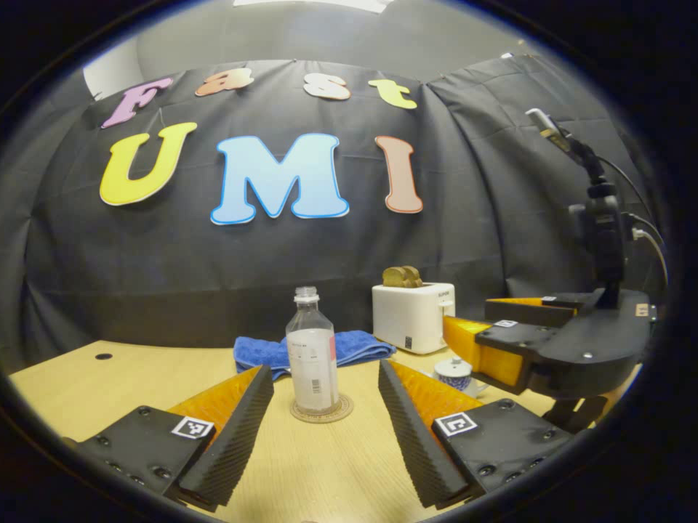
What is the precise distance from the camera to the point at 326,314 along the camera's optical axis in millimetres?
595

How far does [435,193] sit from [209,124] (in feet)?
2.73

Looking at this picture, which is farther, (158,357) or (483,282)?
(483,282)

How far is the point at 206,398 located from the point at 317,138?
0.74 metres

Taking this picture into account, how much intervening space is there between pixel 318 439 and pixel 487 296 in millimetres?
790

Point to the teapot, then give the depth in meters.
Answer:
[455, 372], 0.250 meters

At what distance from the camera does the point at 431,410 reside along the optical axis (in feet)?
0.25

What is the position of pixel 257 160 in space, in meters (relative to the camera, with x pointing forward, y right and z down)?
(0.569, -0.252, -0.334)

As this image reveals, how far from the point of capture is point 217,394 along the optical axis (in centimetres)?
8.2

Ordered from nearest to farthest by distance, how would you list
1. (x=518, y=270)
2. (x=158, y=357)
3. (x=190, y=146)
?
(x=158, y=357)
(x=190, y=146)
(x=518, y=270)

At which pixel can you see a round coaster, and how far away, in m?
[326,418], 0.248 m

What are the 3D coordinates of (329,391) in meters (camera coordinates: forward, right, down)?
(0.260, -0.020, 0.194)

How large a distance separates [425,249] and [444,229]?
124 millimetres

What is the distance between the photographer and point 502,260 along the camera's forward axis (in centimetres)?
77.4

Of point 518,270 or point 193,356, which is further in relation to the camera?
point 518,270

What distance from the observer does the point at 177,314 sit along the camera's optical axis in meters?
0.50

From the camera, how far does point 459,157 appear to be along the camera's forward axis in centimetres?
79.6

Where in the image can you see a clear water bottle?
(313,356)

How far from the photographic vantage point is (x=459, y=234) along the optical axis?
29.78 inches

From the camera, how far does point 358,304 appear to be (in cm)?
62.3
